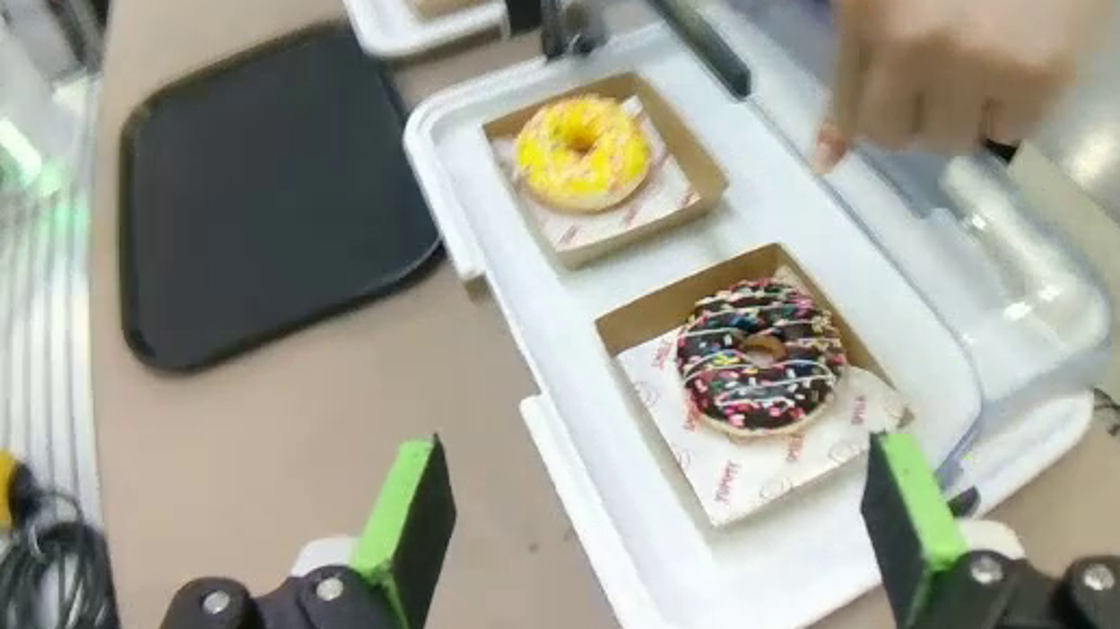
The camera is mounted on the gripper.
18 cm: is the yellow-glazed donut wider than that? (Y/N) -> N
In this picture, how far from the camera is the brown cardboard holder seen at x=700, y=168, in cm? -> 50.4
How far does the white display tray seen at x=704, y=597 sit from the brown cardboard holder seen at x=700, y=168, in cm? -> 26.4
